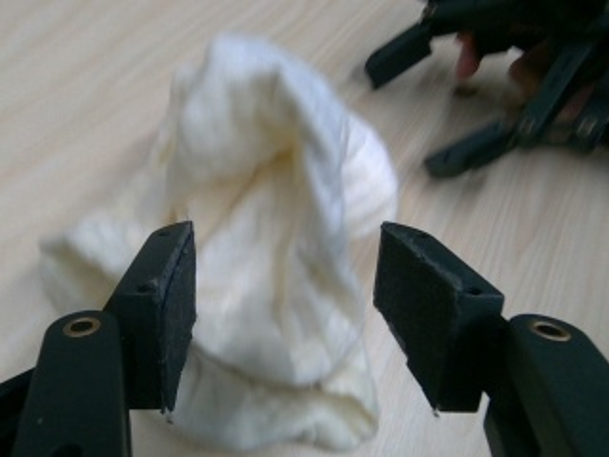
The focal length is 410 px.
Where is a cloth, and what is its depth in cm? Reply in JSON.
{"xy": [276, 322], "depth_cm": 14.8}
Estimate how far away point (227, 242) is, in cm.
16.4
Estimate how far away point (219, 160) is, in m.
0.16
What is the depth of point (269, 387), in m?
0.15
